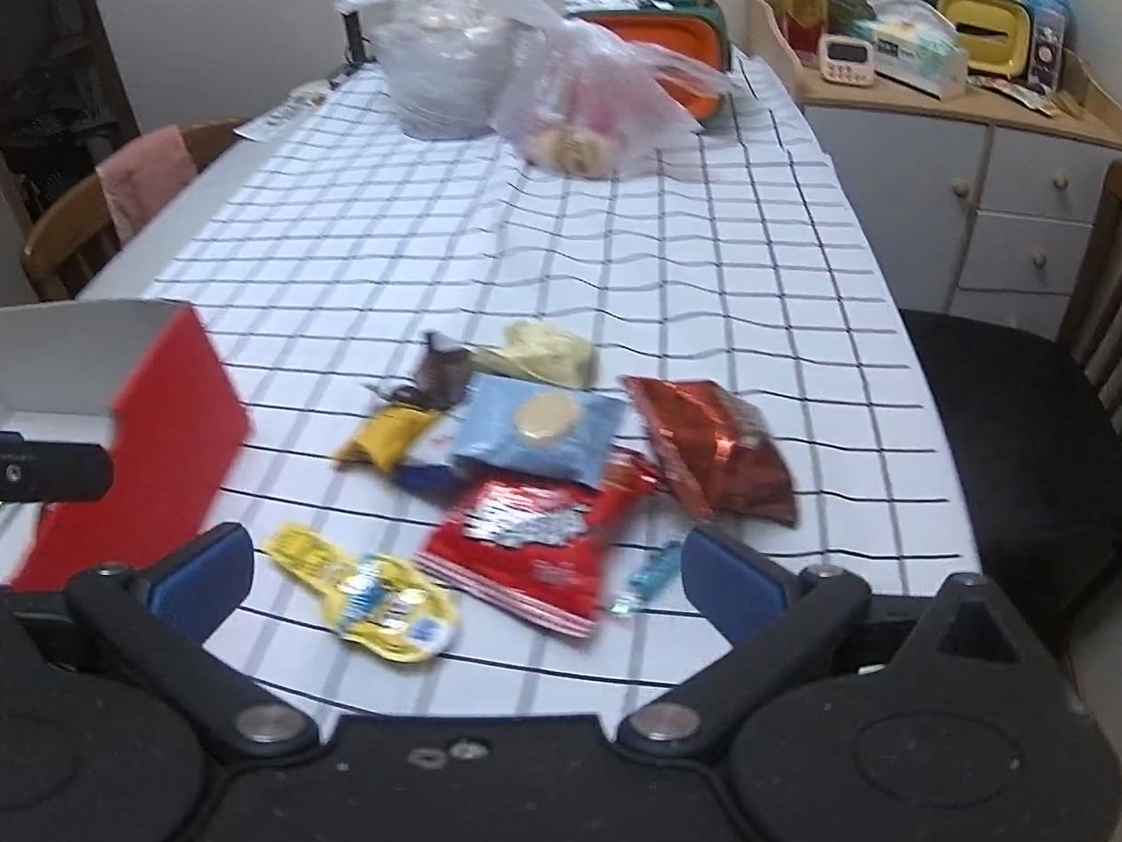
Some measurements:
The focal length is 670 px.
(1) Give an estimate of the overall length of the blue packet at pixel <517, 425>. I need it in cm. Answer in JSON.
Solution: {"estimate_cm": 8.1}
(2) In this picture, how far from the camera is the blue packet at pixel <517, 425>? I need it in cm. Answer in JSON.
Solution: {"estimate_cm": 34.4}
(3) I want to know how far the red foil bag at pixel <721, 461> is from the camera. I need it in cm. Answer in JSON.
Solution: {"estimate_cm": 29.3}
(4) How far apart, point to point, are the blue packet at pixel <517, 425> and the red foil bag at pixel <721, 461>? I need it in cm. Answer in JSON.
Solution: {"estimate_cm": 10.6}
